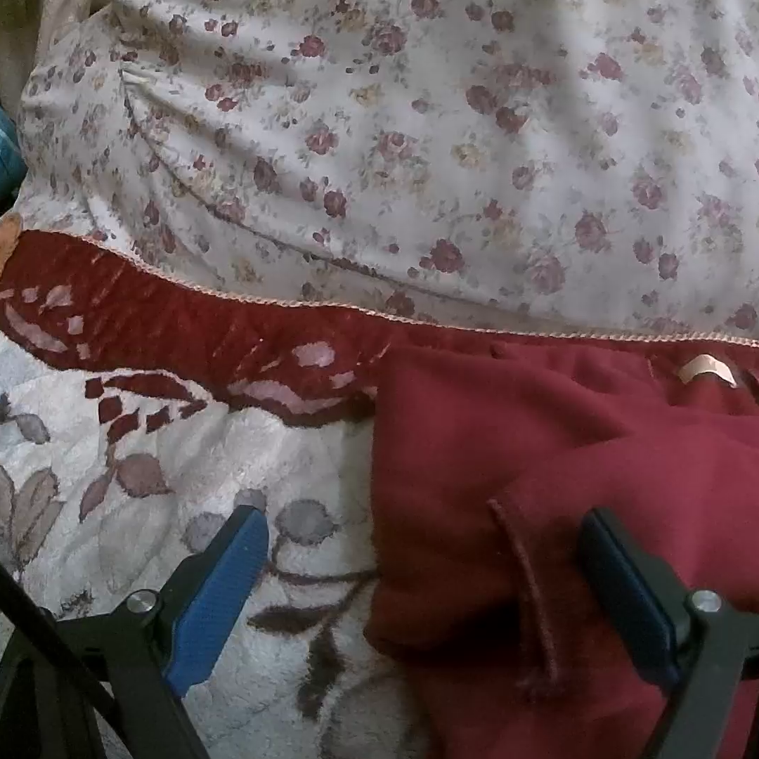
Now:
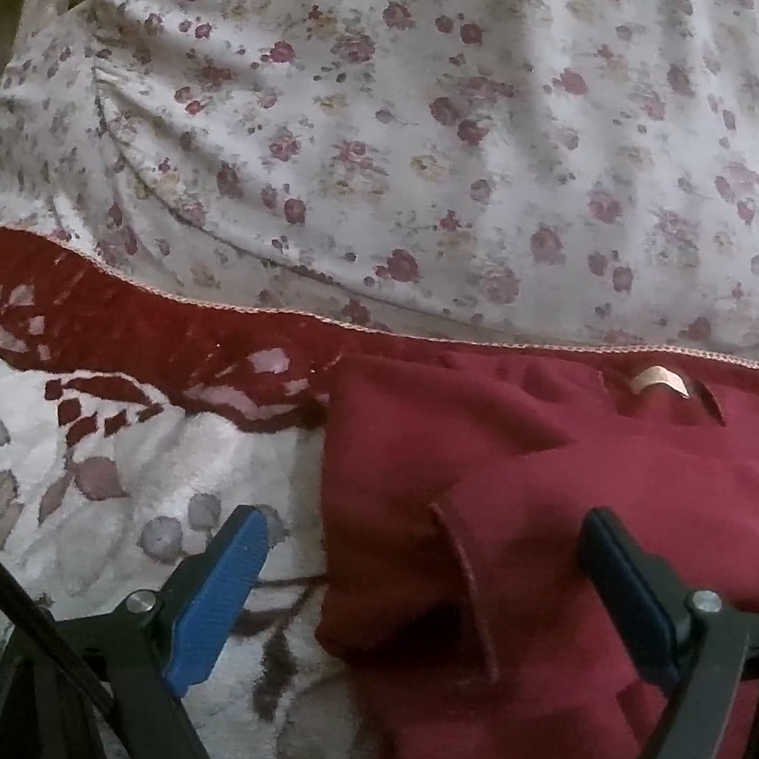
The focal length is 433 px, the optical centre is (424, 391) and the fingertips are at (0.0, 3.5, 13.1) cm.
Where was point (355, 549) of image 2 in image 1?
[407, 545]
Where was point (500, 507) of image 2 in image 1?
[559, 501]
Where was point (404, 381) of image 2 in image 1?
[454, 372]
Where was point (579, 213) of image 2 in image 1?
[623, 199]
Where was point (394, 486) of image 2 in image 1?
[449, 480]
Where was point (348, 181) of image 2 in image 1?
[388, 172]
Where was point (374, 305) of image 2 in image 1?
[419, 296]
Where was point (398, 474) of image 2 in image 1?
[453, 467]
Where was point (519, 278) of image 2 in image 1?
[565, 266]
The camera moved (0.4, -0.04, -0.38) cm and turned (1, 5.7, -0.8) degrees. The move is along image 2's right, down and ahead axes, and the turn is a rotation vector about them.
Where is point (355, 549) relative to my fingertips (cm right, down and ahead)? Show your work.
Same point in image 1: (407, 545)
Lens distortion: small
With the camera's turn undone = (407, 545) rotated by (-1, -5.7, 0.8) degrees = (361, 554)
Shift in x = 361 - 355 = 6 px, too small to triangulate
Estimated depth ≈ 14.6 cm
Right of the camera ≈ -2.5 cm
Down from the camera ≈ 5.7 cm
Offset = (right, down, depth) - fingertips = (-2.5, 5.7, 14.6) - (0.0, 3.5, 13.1) = (-2.5, 2.2, 1.5) cm
Between the fingers? no
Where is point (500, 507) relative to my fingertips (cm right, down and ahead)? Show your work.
Same point in image 1: (559, 501)
Lens distortion: too large to triangulate
Estimated depth ≈ 12.5 cm
Right of the camera ≈ 2.3 cm
Down from the camera ≈ 3.5 cm
Offset = (right, down, depth) - fingertips = (2.3, 3.5, 12.5) - (0.0, 3.5, 13.1) = (2.3, 0.0, -0.6) cm
Between the fingers? maybe
